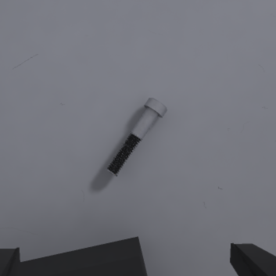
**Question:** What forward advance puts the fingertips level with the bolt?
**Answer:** 7.4 centimetres along the approach axis.

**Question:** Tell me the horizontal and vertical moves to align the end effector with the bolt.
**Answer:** Shift it 1.4 centimetres right and 2.4 centimetres up.

